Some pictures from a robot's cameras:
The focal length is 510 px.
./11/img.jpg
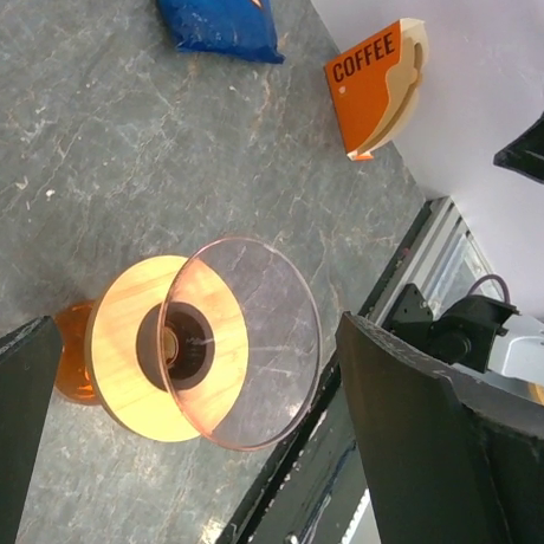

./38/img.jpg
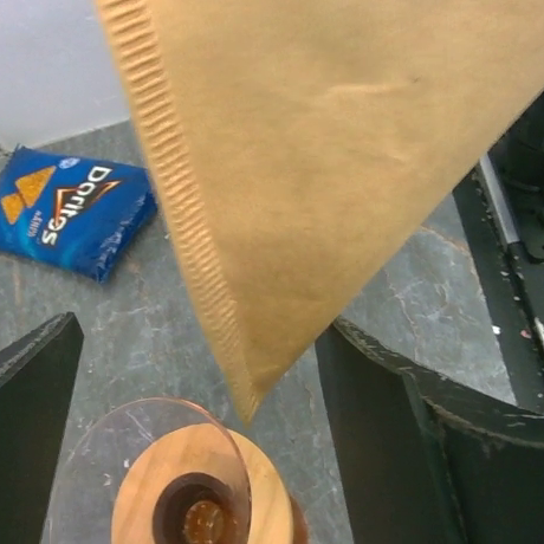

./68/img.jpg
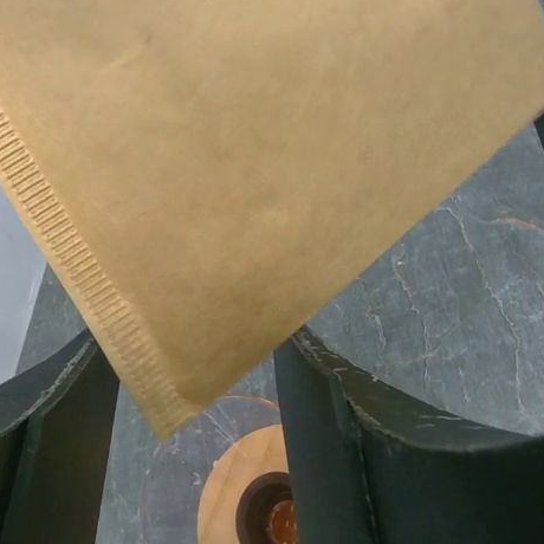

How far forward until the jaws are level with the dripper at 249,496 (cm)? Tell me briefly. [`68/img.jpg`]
About 1.5 centimeters, forward only.

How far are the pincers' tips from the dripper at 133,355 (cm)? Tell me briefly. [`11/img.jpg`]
That's about 17.6 centimeters.

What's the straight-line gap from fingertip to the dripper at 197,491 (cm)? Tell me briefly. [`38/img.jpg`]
The gap is 23.0 centimeters.

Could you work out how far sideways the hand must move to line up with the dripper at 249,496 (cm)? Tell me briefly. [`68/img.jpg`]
Looks like 3.3 centimeters to the right.

